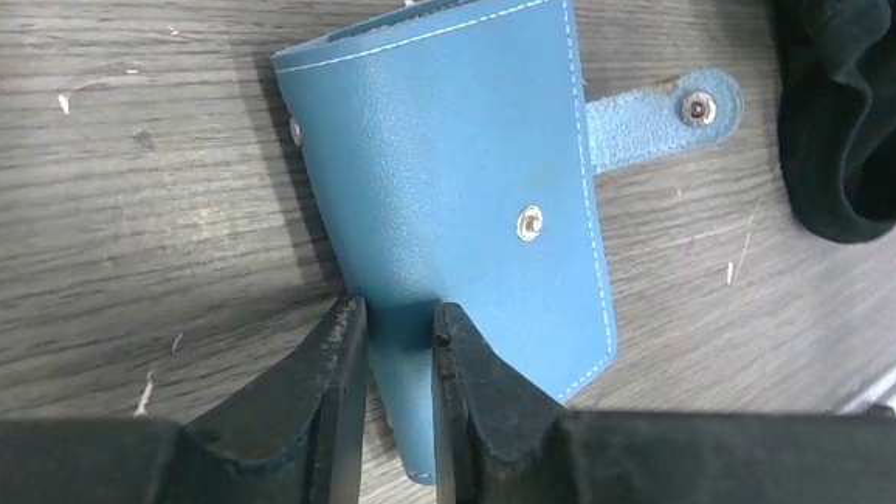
the card holder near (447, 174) offset from gripper (L/R): 0.011 metres right.
the card holder z distance from camera: 0.143 metres.
